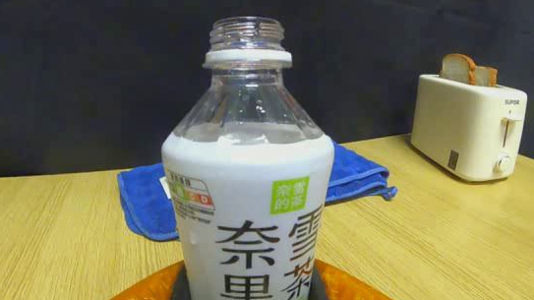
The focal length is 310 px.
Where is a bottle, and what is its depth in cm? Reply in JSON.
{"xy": [249, 150], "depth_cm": 8.4}
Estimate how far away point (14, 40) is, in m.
0.354
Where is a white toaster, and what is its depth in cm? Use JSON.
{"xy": [467, 116], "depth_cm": 39.6}
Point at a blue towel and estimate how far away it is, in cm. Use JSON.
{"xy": [358, 175], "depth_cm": 38.8}
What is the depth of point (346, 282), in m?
0.112
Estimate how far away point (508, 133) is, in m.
0.367
